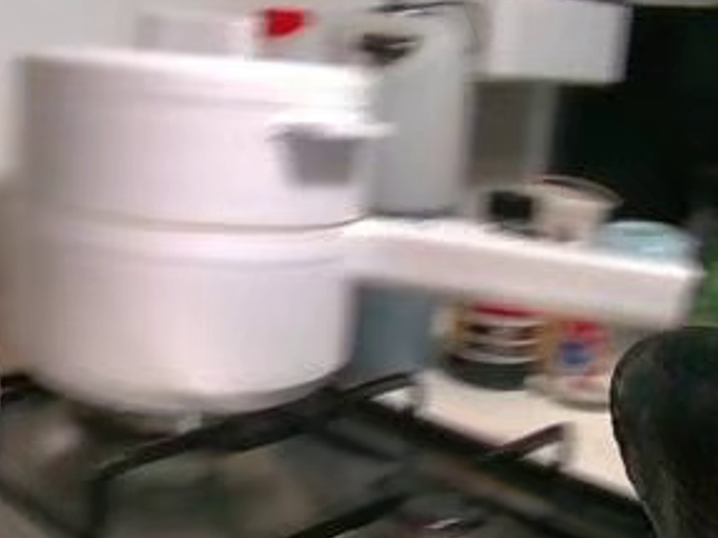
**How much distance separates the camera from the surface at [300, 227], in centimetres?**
48.2 cm

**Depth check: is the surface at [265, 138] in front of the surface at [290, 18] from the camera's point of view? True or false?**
true

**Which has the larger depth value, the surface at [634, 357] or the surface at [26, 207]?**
the surface at [26, 207]

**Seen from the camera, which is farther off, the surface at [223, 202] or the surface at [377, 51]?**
the surface at [377, 51]

